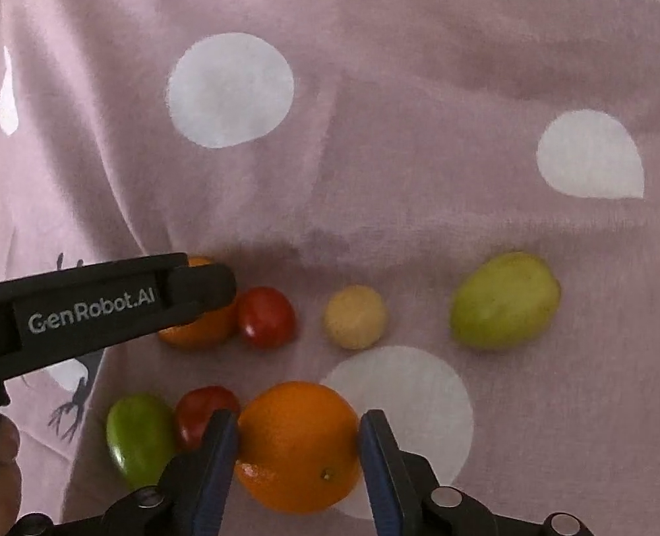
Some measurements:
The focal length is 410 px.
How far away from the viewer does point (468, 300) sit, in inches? 5.6 in
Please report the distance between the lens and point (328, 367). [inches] 6.6 in
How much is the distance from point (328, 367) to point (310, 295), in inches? 1.3 in
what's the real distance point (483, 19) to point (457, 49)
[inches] 0.9 in
